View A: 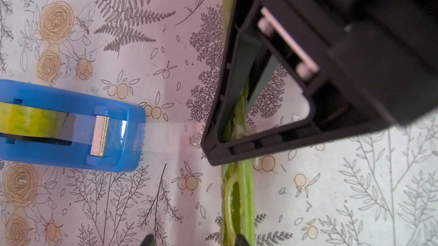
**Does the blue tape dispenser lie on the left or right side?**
left

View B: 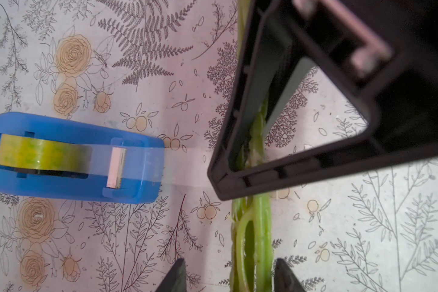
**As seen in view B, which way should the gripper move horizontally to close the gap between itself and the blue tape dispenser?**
left

